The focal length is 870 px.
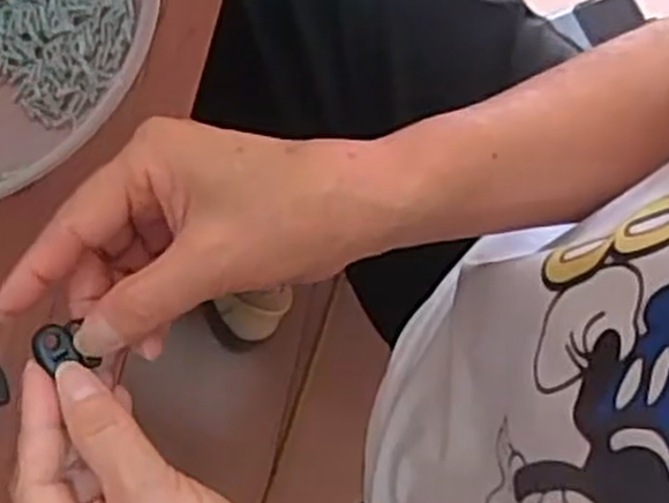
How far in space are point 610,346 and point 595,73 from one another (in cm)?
13.2

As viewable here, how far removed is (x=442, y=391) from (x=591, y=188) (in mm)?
110

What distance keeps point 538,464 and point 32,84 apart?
287 mm

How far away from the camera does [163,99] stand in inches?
17.37

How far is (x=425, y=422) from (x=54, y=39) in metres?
0.260

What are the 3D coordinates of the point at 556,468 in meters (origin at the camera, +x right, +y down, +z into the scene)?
(0.072, 0.073, 0.306)

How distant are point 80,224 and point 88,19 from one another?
0.178 meters

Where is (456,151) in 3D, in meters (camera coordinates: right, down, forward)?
(0.042, -0.036, 0.329)

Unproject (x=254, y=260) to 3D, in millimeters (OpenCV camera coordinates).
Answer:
(-28, 3, 292)

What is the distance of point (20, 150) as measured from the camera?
1.339ft

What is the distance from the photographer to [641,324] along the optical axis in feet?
0.918

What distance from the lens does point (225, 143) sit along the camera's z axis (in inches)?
11.81

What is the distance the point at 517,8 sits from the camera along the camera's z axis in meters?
0.544

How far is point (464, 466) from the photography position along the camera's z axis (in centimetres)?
38.3

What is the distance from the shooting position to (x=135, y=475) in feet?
0.884

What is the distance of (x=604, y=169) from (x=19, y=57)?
274 millimetres

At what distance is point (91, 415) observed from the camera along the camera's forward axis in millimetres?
279

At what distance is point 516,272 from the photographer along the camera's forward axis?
1.181 ft
